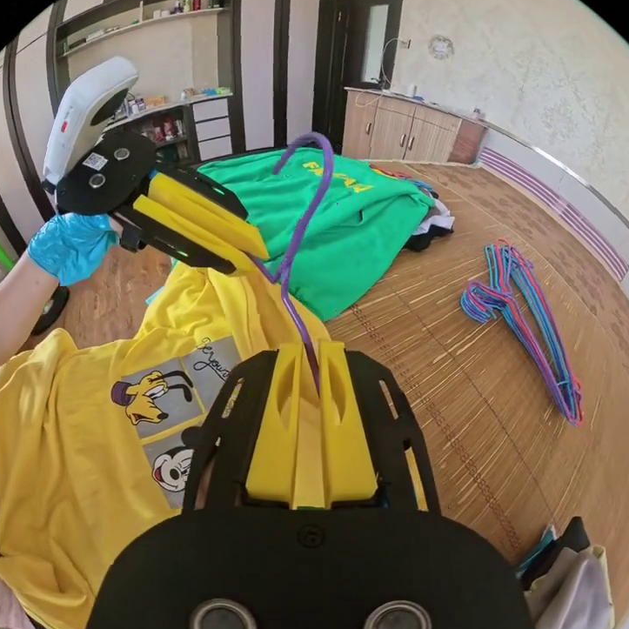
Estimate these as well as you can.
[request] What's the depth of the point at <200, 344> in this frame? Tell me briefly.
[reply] 39.2 centimetres.
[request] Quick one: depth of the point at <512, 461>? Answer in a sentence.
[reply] I'd say 31.2 centimetres.
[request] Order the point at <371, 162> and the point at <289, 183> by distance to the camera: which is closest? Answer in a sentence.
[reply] The nearer one is the point at <289, 183>.
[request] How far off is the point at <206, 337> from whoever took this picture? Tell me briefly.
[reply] 39.4 centimetres from the camera.
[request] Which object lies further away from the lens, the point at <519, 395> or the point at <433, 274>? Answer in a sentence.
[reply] The point at <433, 274> is the farther one.
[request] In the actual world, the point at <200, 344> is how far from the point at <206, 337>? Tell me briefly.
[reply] About 1.5 centimetres, straight-line.
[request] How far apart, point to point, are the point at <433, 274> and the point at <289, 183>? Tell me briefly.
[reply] Somewhere around 52.9 centimetres.
